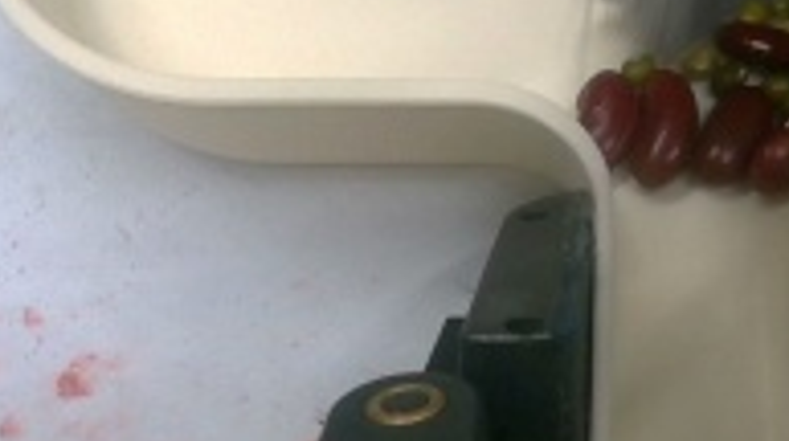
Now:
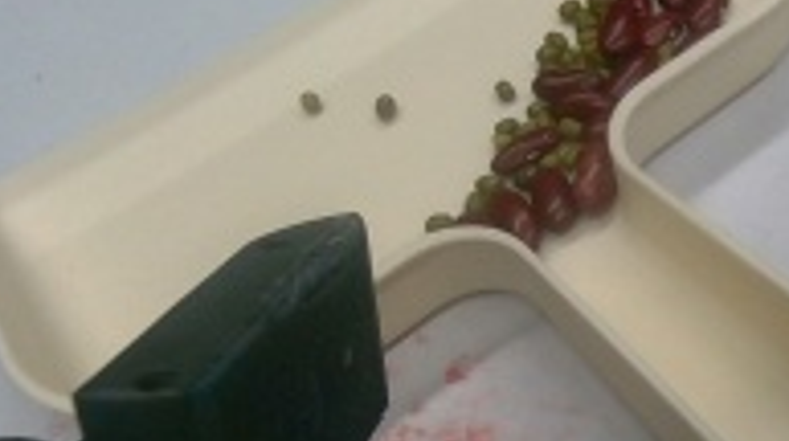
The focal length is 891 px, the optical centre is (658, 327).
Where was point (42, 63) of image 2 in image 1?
out of view
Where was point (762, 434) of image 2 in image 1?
out of view
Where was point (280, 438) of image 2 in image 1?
on the gripper
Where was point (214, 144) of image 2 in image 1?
out of view
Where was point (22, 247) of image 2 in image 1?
out of view
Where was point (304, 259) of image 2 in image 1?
on the gripper
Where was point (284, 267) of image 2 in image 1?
on the gripper
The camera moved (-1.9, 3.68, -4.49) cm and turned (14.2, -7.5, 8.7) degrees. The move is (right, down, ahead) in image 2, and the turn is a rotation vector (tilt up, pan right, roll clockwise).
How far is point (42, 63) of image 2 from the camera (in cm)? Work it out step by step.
Match in image 1: out of view, so can't triangulate
Depth by eye ≈ 22.3 cm
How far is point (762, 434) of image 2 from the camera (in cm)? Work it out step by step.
Match in image 1: out of view, so can't triangulate
Depth by eye ≈ 14.3 cm
